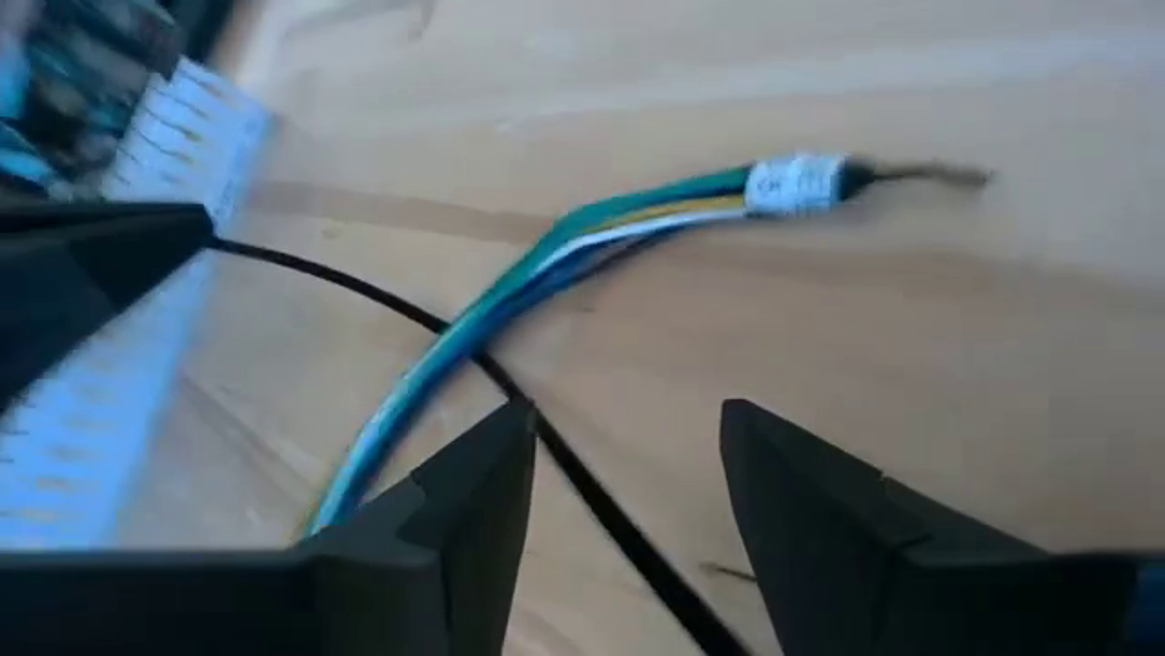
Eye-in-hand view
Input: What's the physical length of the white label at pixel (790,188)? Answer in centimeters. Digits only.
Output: 1.9
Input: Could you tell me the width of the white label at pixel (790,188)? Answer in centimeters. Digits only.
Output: 1.3
